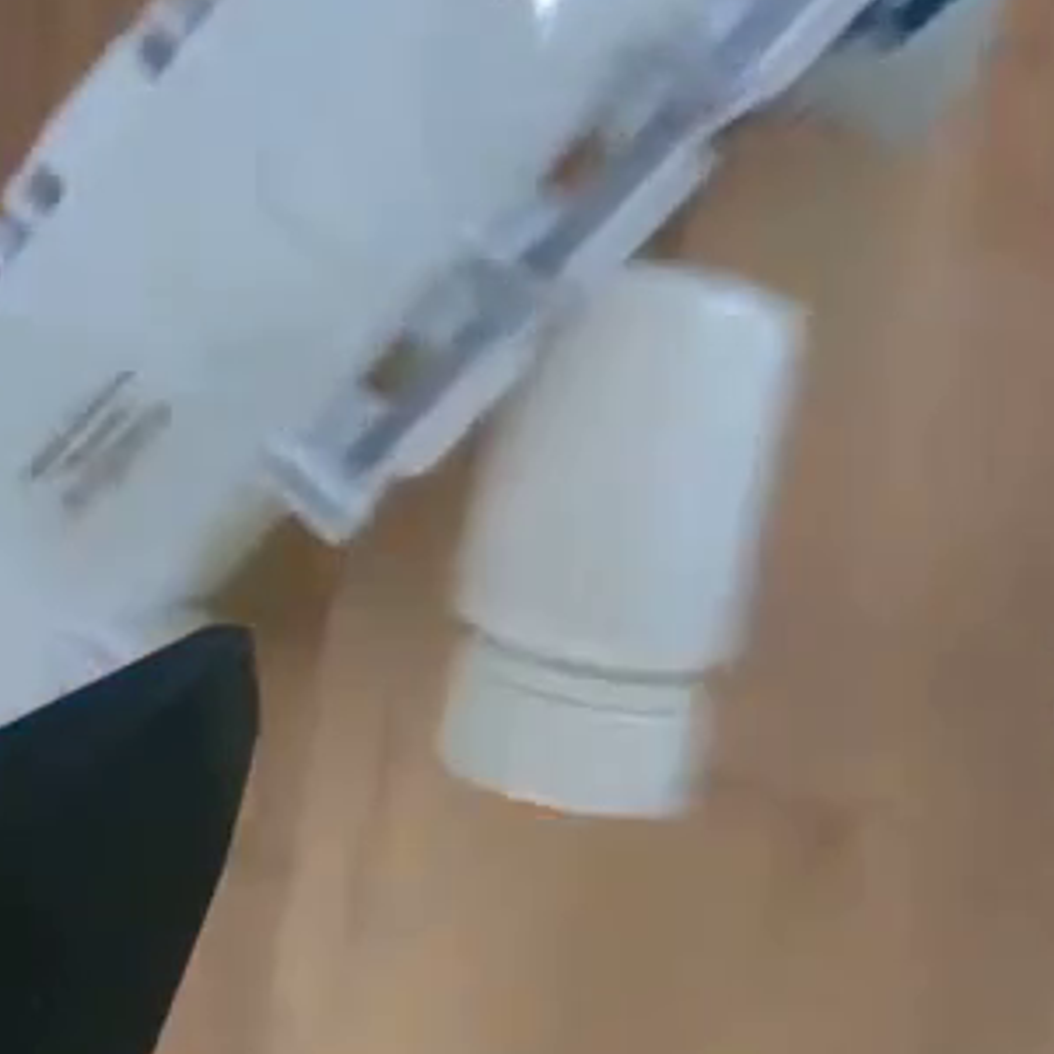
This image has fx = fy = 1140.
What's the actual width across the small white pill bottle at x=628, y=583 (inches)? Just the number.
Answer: 1.7
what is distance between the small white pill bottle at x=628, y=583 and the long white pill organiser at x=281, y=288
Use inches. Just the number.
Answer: 2.5
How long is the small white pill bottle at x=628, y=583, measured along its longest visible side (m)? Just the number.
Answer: 0.082
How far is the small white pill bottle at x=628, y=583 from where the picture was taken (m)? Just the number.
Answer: 0.168
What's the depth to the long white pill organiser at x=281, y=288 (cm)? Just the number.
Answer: 14.2
